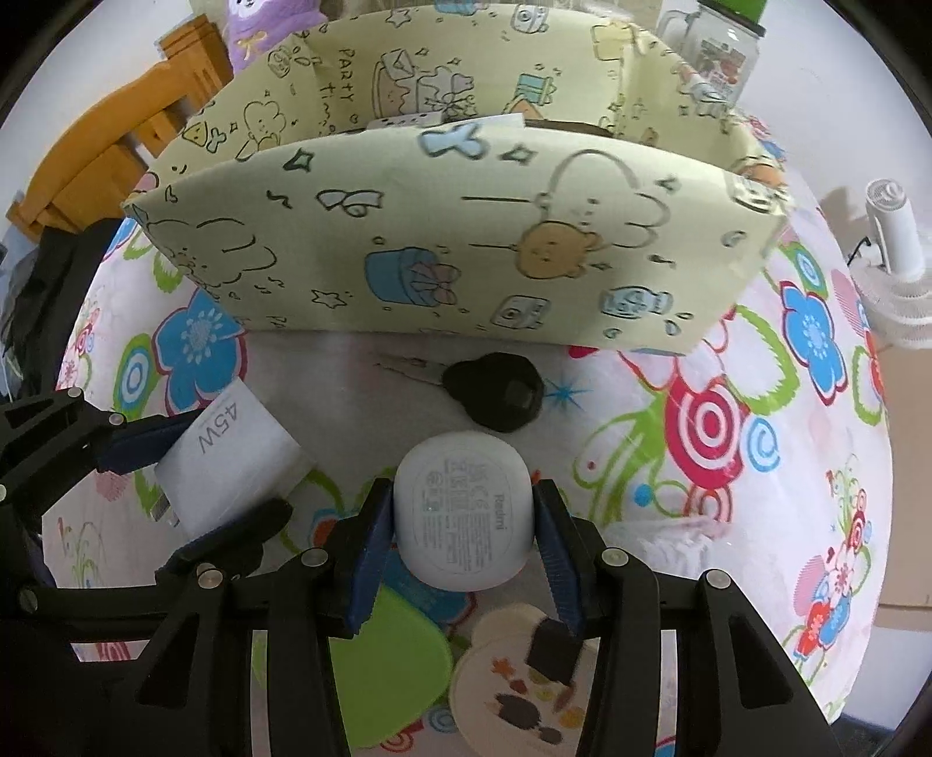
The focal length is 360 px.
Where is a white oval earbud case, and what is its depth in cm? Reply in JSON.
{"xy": [462, 513], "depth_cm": 10.3}
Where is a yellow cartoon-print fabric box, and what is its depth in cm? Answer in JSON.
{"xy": [466, 256], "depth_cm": 8.7}
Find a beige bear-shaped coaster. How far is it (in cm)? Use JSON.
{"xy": [518, 693], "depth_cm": 9.2}
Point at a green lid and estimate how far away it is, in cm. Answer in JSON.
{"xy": [396, 664], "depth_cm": 10.8}
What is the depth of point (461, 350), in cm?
14.6
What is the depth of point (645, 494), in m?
0.129
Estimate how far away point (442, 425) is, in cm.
13.9
